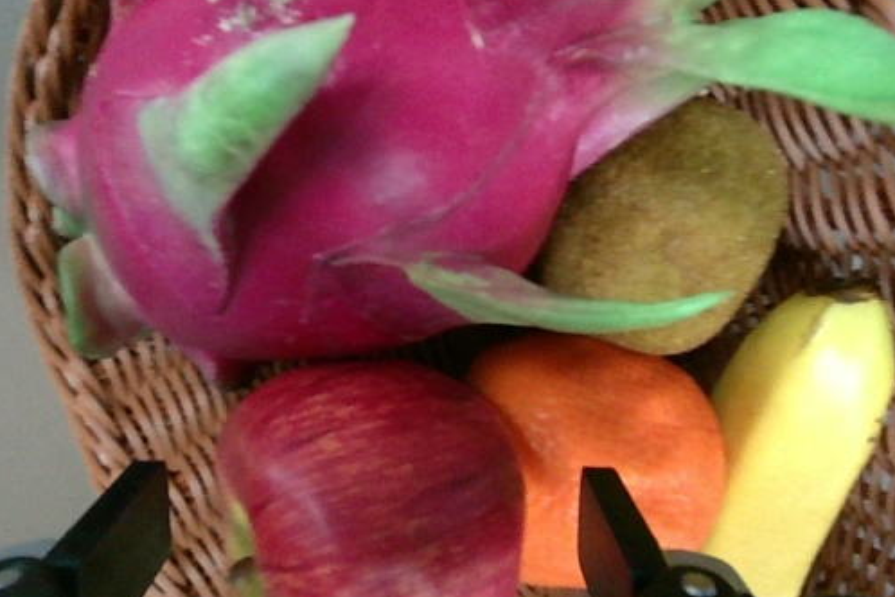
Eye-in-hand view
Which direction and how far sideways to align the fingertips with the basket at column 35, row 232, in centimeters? 9.2 cm to the left.
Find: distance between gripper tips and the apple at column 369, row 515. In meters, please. 0.040 m.
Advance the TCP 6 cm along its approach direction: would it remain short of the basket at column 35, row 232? No.
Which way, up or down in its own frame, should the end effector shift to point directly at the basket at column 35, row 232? Up.
